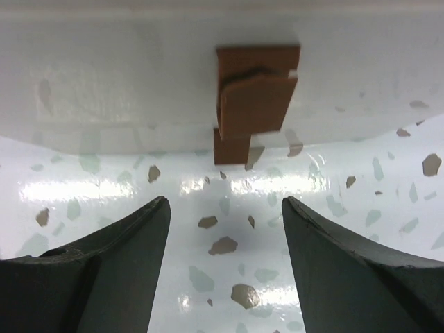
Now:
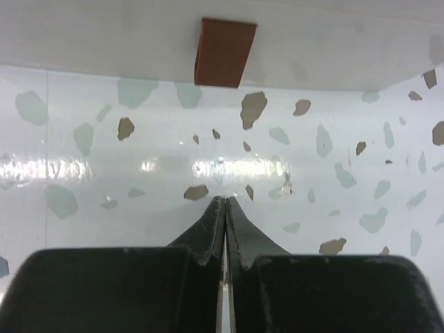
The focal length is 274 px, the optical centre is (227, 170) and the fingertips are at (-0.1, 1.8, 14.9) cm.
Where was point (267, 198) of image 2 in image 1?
[266, 226]
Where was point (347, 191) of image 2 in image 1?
[339, 220]
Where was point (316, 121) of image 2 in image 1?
[308, 161]
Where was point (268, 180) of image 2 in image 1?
[267, 211]
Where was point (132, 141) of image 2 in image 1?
[159, 183]
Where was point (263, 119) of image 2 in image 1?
[262, 161]
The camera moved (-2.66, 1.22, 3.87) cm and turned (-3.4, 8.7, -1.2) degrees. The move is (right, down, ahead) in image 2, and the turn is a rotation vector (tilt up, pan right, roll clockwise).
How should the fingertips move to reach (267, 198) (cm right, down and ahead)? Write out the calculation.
In image 1: (266, 226)
Lens distortion: small
Corrected for the turn = (266, 226) rotated by (3.4, -8.7, 1.2) degrees = (223, 209)
Parallax in x = 223 - 267 = -44 px
Pixels from centre = 223 - 227 = -4 px
Depth = (focal length * move right - pixels from centre * move ahead) / parallax = (274 * (-2.66) - (-4) * 3.87) / (-44) = (-728.84 - (-15.48)) / (-44) = -713.36 / (-44) = 16.2 cm
Right of the camera = (x - centre x) * depth / focal length = (267 - 227) * 16.2 / 274 = 2.4 cm
Down from the camera = (y - centre y) * depth / focal length = (198 - 170) * 16.2 / 274 = 1.7 cm
From the fingertips = (right, down, depth) - fingertips = (2.4, 1.7, 16.2) - (-0.1, 1.8, 14.9) = (2.5, -0.1, 1.3) cm
Would closing now pinch that exact spot? maybe
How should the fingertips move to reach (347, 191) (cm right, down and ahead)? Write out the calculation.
In image 1: (339, 220)
Lens distortion: small
Corrected for the turn = (339, 220) rotated by (3.4, -8.7, 1.2) degrees = (291, 203)
Parallax in x = 291 - 347 = -56 px
Pixels from centre = 291 - 227 = 64 px
Depth = (focal length * move right - pixels from centre * move ahead) / parallax = (274 * (-2.66) - 64 * 3.87) / (-56) = (-728.84 - 247.68) / (-56) = -976.52 / (-56) = 17.4 cm
Right of the camera = (x - centre x) * depth / focal length = (347 - 227) * 17.4 / 274 = 7.6 cm
Down from the camera = (y - centre y) * depth / focal length = (191 - 170) * 17.4 / 274 = 1.3 cm
From the fingertips = (right, down, depth) - fingertips = (7.6, 1.3, 17.4) - (-0.1, 1.8, 14.9) = (7.7, -0.5, 2.5) cm
Would closing now pinch that exact spot? no
